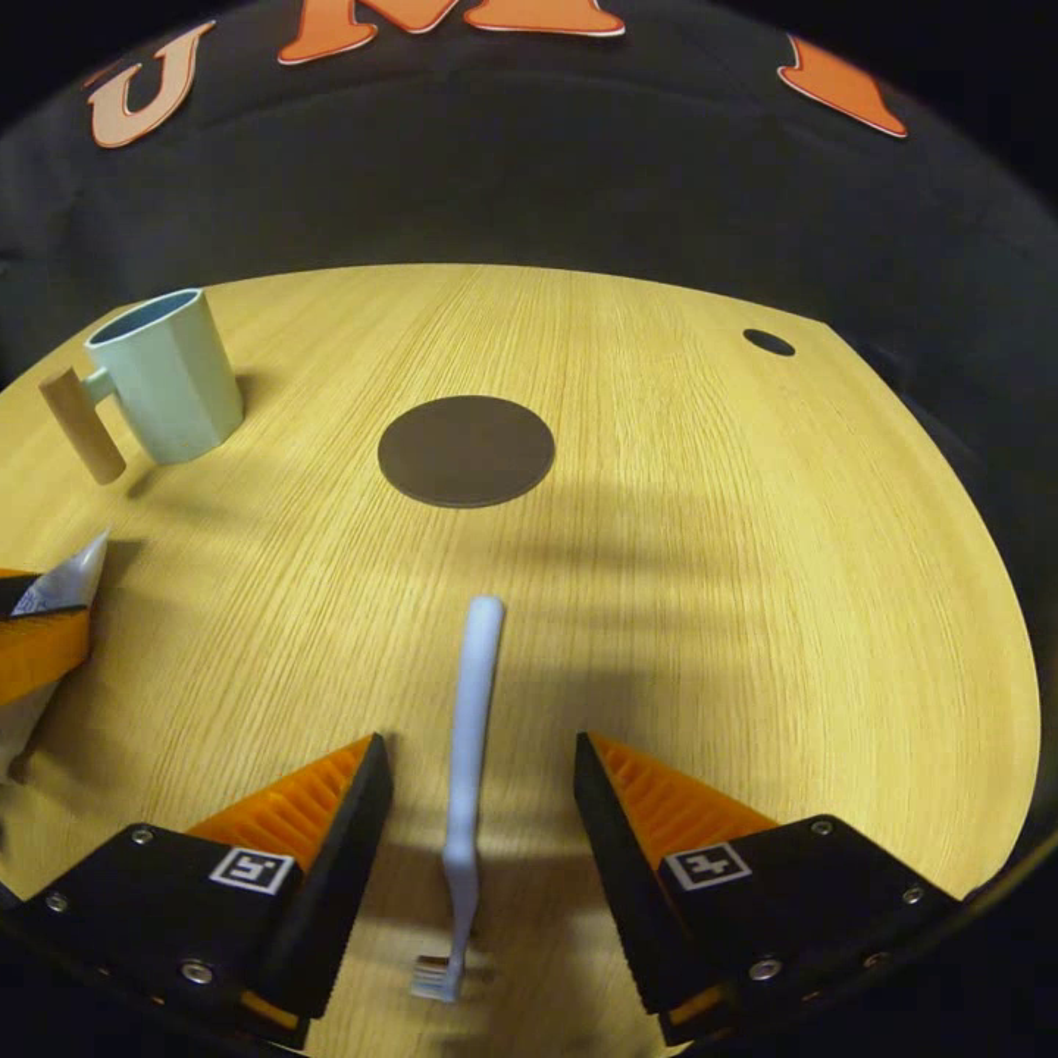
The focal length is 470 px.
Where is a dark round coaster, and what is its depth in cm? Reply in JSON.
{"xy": [466, 451], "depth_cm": 23.5}
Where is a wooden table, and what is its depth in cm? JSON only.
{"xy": [706, 587], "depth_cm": 18.1}
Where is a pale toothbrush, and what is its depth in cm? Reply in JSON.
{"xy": [466, 719], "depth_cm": 14.7}
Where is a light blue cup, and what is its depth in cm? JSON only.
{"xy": [175, 381], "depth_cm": 19.7}
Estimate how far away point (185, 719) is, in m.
0.146
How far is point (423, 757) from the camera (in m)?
0.141
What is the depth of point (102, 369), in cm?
16.8
